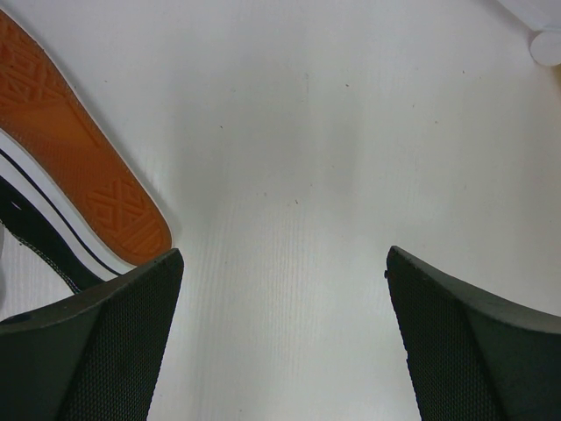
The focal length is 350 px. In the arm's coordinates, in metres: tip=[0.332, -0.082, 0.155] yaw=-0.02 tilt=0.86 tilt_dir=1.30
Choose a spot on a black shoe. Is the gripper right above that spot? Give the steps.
Black shoe: at (74, 162)
Spot straight below the gripper: (236, 224)
Gap right in the picture ≈ -0.107 m
Gap up in the picture ≈ 0.047 m
Picture right, in the arm's axes = (cos(yaw), sin(yaw)) = (cos(-0.02), sin(-0.02)) = (1.000, -0.020)
Picture up, in the arm's axes = (-sin(yaw), cos(yaw)) = (0.020, 1.000)
Move = gap right × picture right + gap up × picture up = -0.107 × (1.000, -0.020) + 0.047 × (0.020, 1.000) = (-0.106, 0.049) m
New position = tip + move = (0.332, -0.082) + (-0.106, 0.049) = (0.226, -0.033) m
Length of the move = √((-0.106)² + 0.049²) = 0.117 m
Lined up (within 0.02 m)? 0.117 ≥ 0.02, so no
